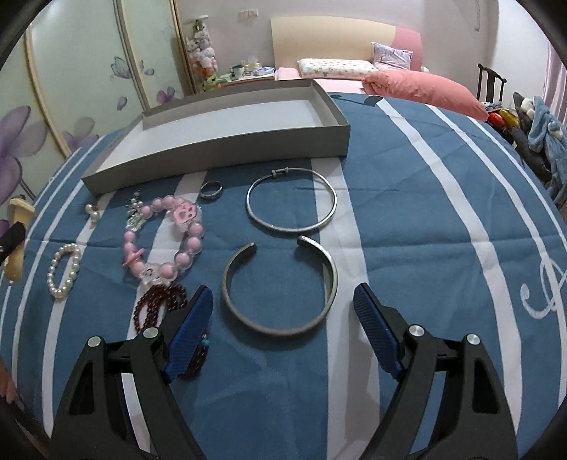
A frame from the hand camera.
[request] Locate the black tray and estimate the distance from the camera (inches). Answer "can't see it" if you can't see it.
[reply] can't see it
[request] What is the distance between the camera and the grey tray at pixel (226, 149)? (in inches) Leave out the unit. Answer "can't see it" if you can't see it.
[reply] 7
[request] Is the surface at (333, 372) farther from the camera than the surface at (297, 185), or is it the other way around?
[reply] surface at (297, 185)
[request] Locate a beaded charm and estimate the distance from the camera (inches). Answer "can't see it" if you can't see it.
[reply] (135, 209), 7 in
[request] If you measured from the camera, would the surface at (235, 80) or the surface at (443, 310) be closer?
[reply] surface at (443, 310)
